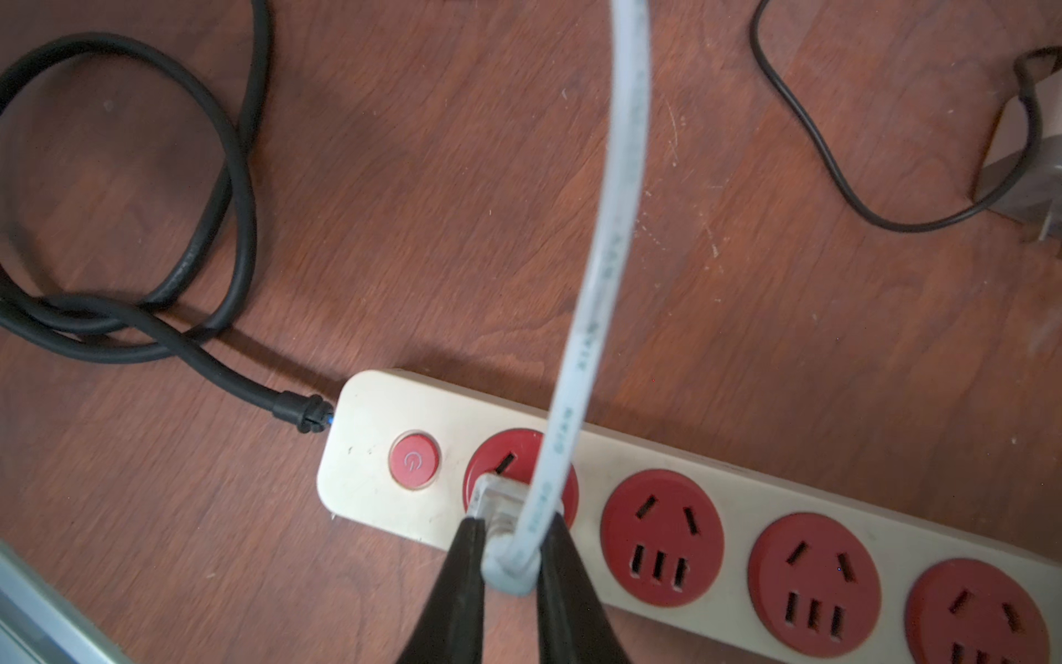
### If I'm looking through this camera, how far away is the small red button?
0.117 meters

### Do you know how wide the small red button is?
0.016 meters

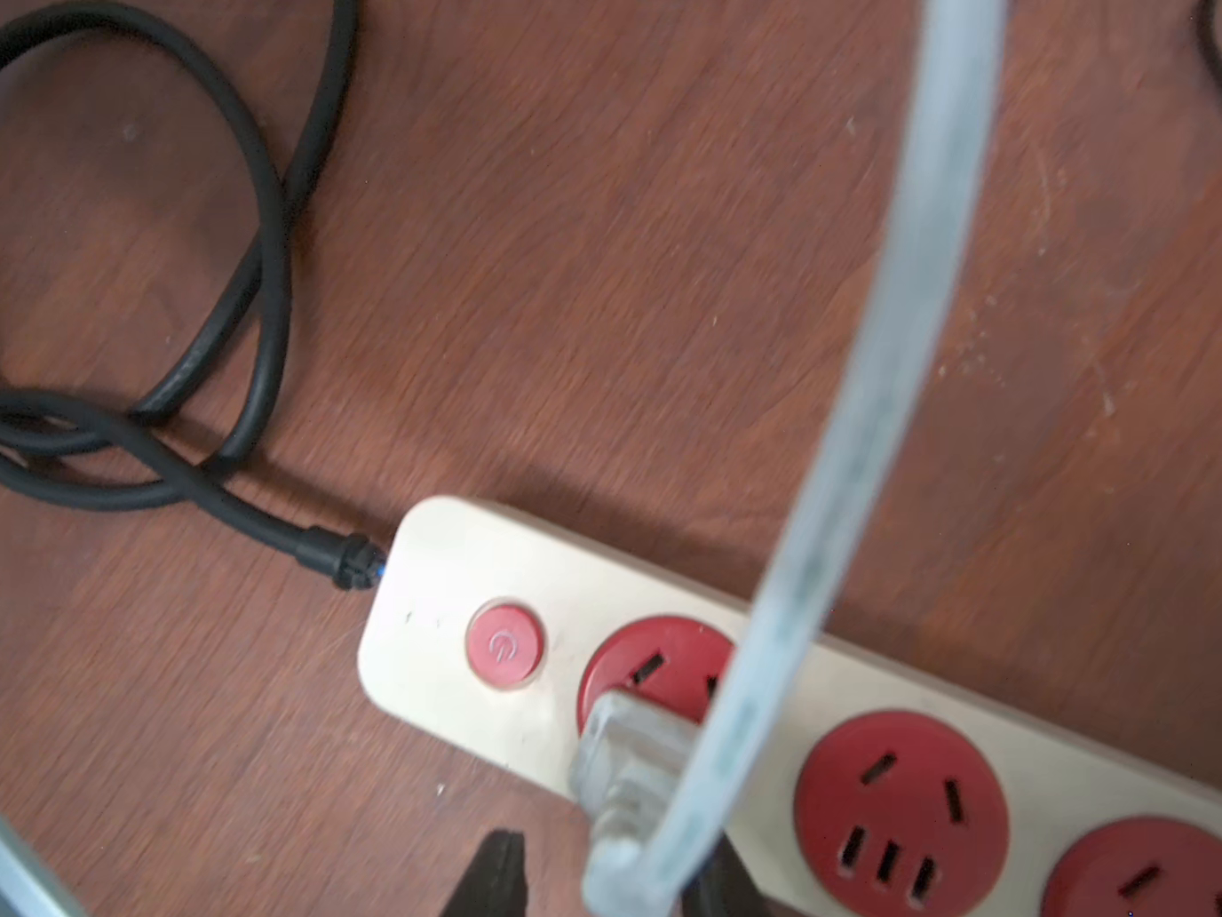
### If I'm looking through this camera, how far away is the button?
0.124 meters

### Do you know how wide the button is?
0.017 meters

